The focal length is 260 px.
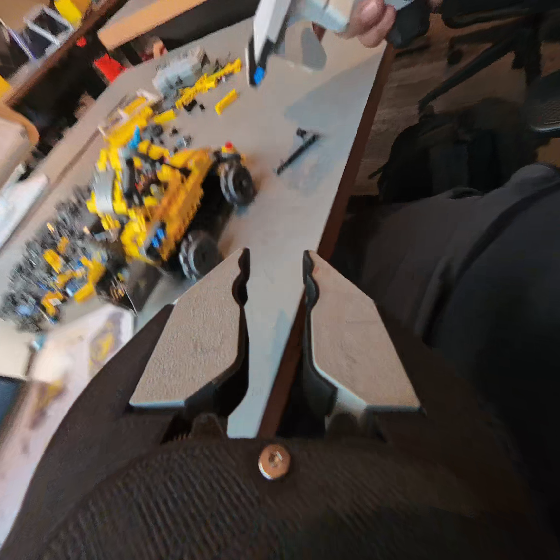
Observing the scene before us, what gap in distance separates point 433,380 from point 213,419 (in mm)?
56

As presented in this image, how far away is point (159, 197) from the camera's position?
0.232 metres

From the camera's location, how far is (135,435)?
5.7cm

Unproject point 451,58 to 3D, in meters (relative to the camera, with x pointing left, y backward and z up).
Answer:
(-0.758, -1.167, 0.981)

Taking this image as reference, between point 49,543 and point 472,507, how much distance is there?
0.069m

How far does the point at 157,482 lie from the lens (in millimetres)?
47

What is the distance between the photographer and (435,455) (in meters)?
0.055

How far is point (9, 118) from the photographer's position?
50.5cm

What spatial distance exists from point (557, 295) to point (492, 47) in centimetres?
127.0

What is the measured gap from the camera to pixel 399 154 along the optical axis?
58.2 centimetres

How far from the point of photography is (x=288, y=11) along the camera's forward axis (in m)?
0.166

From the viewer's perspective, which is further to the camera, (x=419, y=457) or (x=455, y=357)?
(x=455, y=357)

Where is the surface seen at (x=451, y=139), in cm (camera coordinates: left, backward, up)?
(-32.0, -49.5, 26.4)

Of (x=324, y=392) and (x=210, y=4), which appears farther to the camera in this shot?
(x=210, y=4)

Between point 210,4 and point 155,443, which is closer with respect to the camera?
point 155,443

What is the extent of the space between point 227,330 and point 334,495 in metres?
0.050

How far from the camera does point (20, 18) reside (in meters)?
1.353

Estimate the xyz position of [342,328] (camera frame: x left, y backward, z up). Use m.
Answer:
(-0.020, -0.084, -0.016)

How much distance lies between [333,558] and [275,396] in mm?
140

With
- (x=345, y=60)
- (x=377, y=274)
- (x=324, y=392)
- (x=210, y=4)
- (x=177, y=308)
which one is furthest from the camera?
(x=210, y=4)

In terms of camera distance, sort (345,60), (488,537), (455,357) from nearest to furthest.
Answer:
(488,537) → (455,357) → (345,60)

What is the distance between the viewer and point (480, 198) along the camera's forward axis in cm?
26.5

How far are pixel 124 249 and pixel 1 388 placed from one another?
0.670 ft
